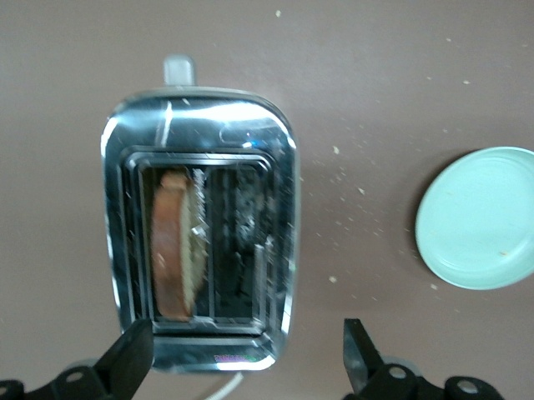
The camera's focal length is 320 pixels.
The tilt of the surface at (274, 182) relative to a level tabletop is 4 degrees.
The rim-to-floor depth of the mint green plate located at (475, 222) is 13mm.
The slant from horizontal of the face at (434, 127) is 0 degrees.
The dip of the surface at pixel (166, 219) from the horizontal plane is 27 degrees.
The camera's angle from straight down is 14 degrees.
